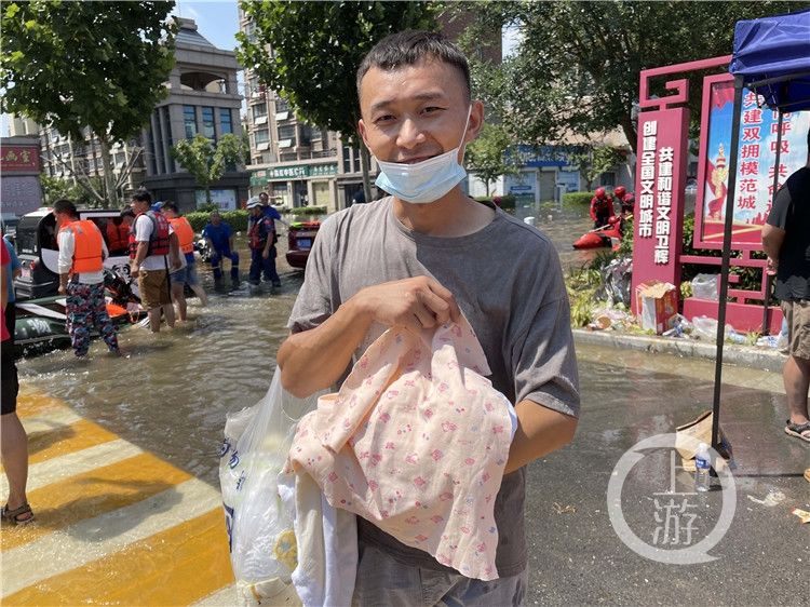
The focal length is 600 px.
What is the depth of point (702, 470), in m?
3.682
